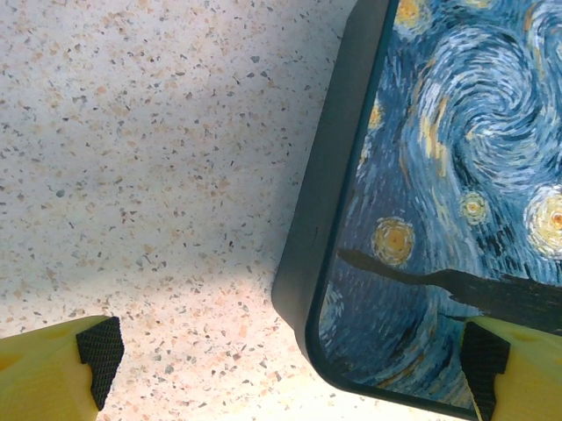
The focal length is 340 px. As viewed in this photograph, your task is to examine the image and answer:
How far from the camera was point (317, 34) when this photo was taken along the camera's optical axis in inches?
7.05

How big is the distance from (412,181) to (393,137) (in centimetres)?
1.4

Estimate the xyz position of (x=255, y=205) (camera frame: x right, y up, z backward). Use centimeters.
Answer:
(-1.2, 0.2, -16.2)

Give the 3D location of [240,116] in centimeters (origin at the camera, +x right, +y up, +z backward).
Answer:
(-2.0, 4.6, -16.6)

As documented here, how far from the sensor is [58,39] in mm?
155

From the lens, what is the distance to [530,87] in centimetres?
10.6

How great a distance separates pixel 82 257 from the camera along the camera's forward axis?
0.146 m

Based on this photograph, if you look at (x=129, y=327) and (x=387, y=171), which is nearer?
(x=387, y=171)

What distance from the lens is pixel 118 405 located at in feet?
0.466

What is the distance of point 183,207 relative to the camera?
15.6 cm

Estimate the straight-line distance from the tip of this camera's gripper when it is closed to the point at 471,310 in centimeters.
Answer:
5.2

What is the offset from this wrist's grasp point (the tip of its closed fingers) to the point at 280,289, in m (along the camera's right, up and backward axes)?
(-0.001, 0.002, -0.045)

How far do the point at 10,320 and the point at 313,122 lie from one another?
16.0cm

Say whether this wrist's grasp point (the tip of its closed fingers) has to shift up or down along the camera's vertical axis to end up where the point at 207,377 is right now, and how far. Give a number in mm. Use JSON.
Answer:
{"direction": "down", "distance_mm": 40}

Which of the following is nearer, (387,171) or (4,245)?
(387,171)

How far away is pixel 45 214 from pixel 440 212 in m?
0.155

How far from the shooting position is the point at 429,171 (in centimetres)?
9.8

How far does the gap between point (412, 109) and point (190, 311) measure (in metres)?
0.120

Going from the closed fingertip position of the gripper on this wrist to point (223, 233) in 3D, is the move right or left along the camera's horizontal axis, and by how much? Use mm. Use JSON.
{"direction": "left", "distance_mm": 28}

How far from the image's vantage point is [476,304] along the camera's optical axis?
0.095 meters

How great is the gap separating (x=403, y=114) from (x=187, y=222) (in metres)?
0.102

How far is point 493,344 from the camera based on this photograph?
78 millimetres

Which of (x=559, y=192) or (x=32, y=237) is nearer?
(x=559, y=192)

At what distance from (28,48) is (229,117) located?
0.094 metres

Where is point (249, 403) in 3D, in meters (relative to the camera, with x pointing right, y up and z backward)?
(-0.014, -0.086, -0.151)
